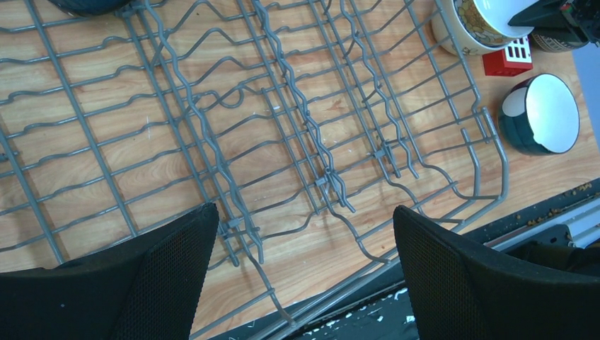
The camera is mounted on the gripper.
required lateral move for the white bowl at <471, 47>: right
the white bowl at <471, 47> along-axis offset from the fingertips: 0.30 m
